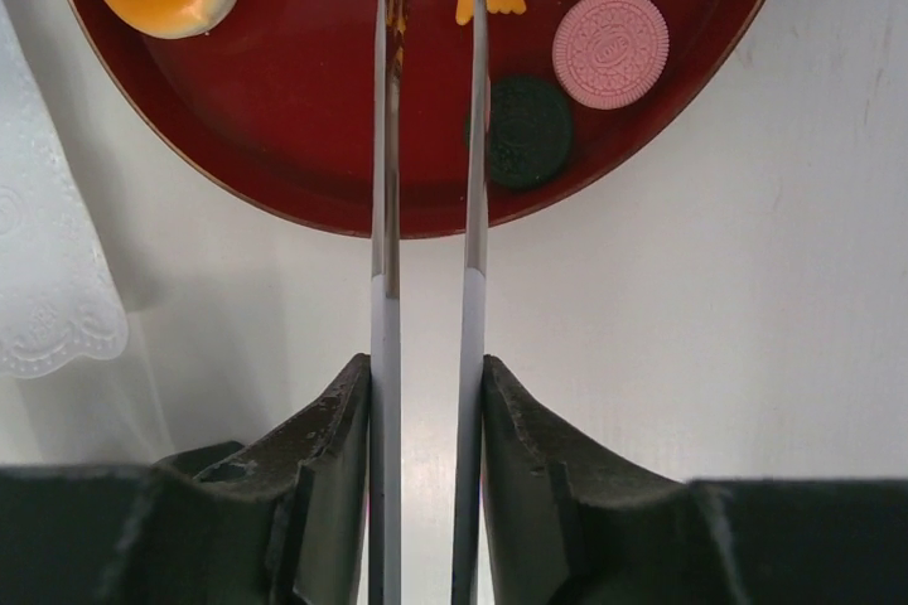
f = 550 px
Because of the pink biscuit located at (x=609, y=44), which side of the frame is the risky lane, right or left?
Right.
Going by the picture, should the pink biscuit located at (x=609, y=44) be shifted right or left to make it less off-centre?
Left.
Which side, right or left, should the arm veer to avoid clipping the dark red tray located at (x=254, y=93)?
Right.
